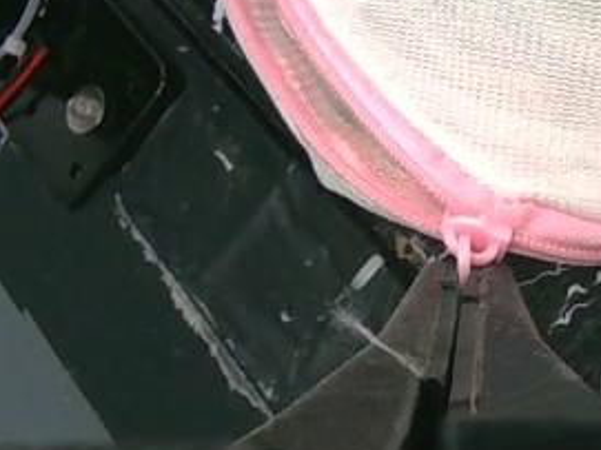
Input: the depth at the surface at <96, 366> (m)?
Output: 0.377 m
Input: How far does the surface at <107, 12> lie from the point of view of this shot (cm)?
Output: 40.5 cm
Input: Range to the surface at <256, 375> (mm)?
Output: 335 mm
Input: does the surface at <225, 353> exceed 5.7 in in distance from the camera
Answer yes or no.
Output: Yes
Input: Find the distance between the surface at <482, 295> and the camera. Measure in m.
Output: 0.122 m
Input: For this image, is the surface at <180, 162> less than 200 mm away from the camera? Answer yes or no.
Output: No
